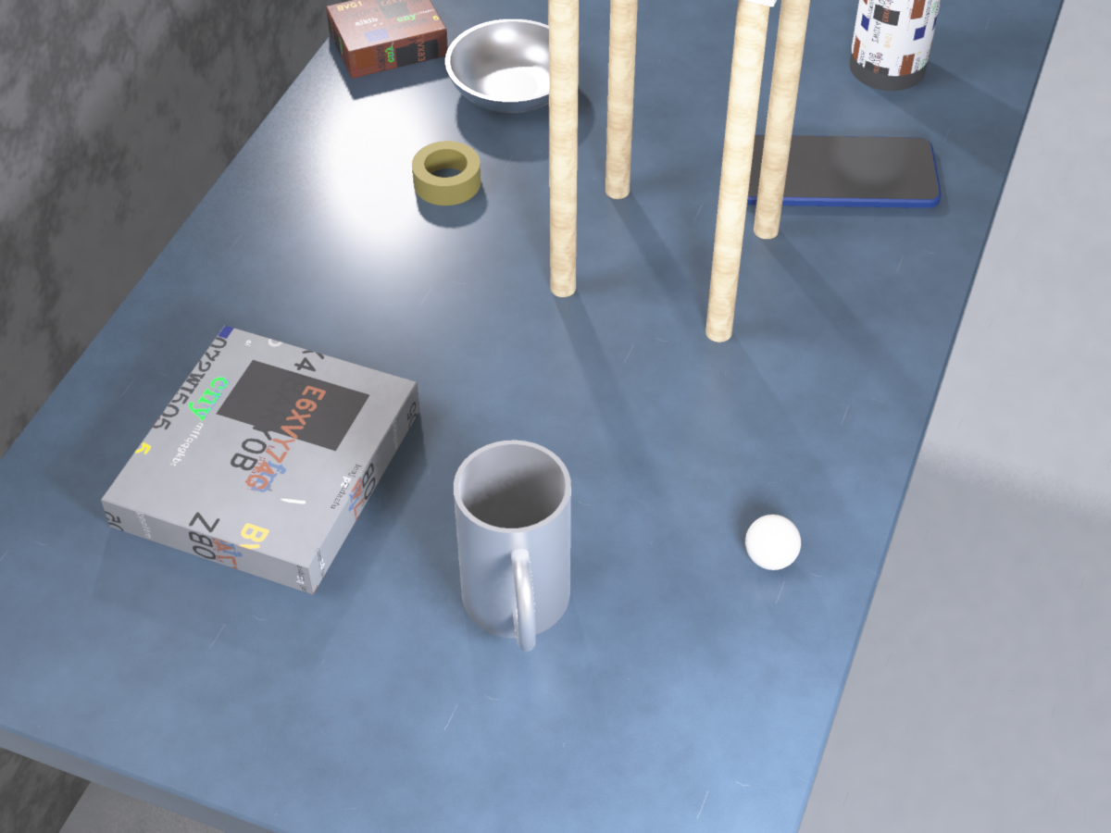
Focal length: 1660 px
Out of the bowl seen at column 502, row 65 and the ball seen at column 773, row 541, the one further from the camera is the bowl.
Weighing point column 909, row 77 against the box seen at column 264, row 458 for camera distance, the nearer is the box seen at column 264, row 458.
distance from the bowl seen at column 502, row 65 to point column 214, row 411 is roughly 42.3 centimetres
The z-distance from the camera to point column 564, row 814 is 91.2 centimetres.
